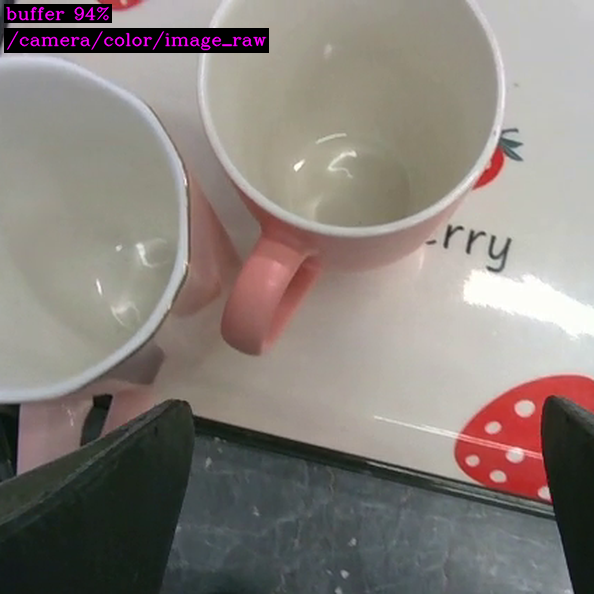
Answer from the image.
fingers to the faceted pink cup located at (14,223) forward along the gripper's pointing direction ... 6.9 cm
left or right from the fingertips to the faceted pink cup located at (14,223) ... left
